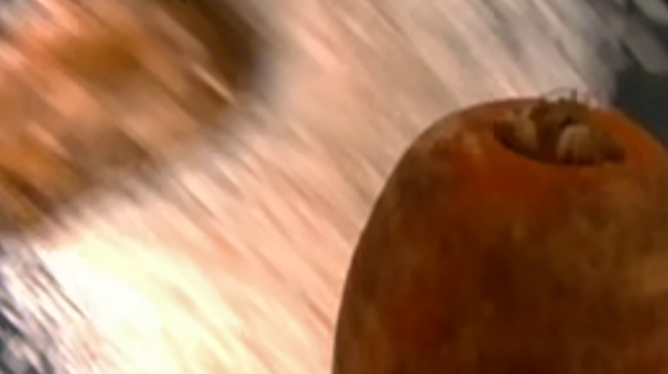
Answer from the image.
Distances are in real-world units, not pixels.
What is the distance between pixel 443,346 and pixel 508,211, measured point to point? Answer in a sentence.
As the crow flies, pixel 443,346 to pixel 508,211 is 11 mm.
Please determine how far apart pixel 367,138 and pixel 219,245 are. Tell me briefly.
Straight-line distance, pixel 367,138 to pixel 219,245: 37 mm.
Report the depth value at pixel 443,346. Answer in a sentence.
In camera coordinates, pixel 443,346 has a depth of 62 mm.
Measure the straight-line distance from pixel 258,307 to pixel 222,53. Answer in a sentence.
A straight line from pixel 258,307 to pixel 222,53 would be 50 mm long.
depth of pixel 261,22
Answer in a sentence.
From the viewpoint of this photo, pixel 261,22 is 156 mm away.
